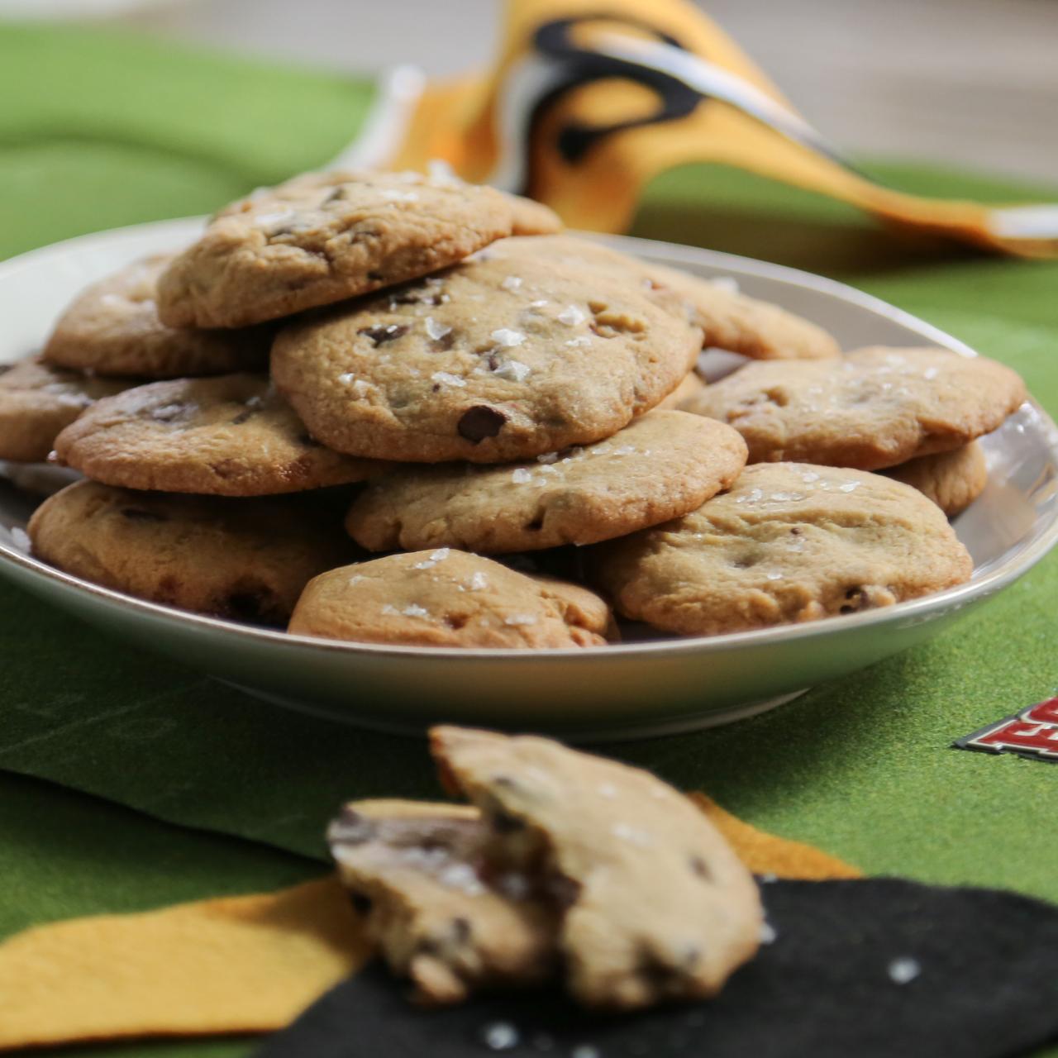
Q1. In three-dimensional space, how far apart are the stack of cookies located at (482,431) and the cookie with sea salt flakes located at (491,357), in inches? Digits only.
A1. 0.7

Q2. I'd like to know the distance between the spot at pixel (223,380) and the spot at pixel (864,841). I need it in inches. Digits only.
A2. 5.6

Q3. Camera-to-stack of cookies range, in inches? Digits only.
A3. 14.3

